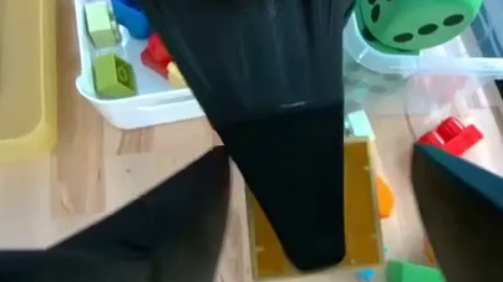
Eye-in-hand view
would sliding the gripper to the right take it further from the green block at (115, 77)? Format: JSON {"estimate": true}
From the camera's view, to reach the green block at (115, 77), which way must the yellow block at (273, 267) travel horizontally? Format: JSON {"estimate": "left"}
If someone slid the green block at (115, 77) over to the yellow block at (273, 267), would it travel up or down in the frame? Format: JSON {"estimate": "down"}
